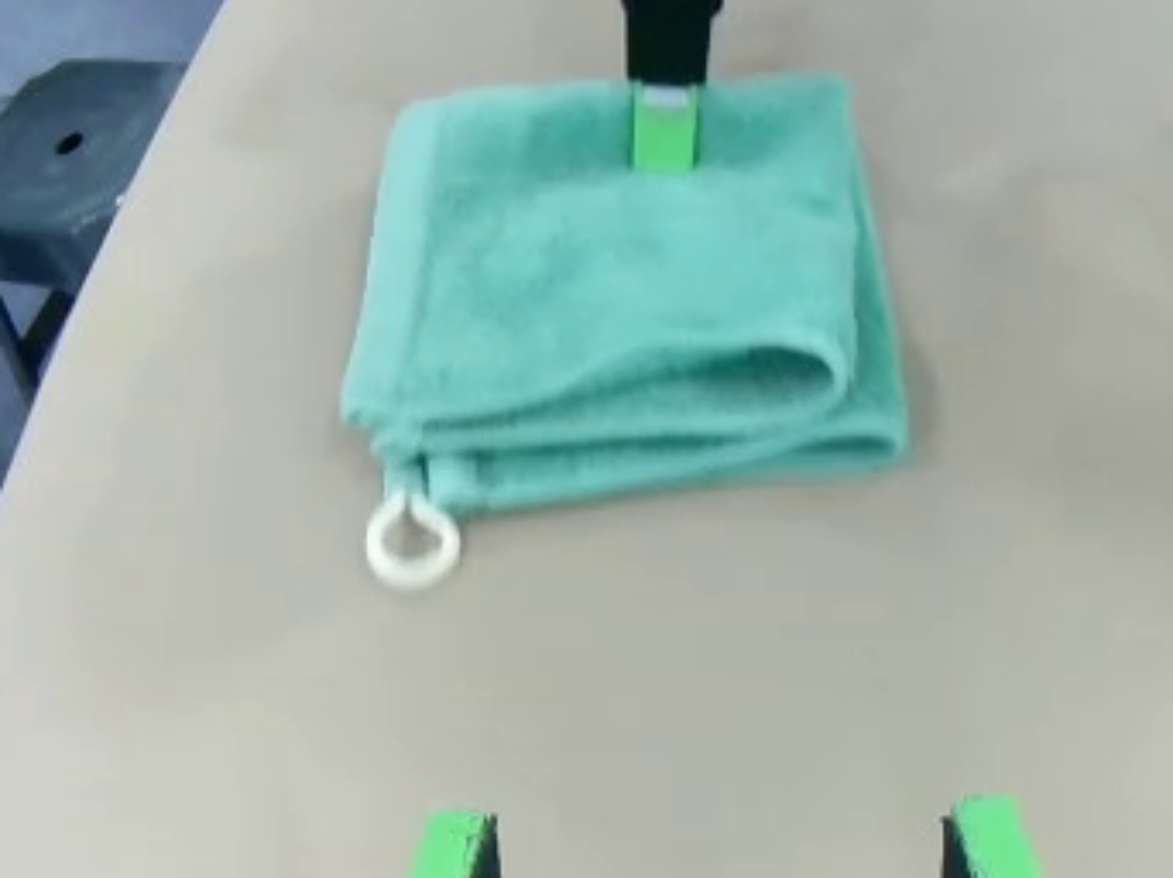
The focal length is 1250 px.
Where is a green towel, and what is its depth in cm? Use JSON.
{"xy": [581, 324], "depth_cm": 39.0}
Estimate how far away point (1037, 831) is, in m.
0.340
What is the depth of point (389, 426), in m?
0.383
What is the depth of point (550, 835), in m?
0.341
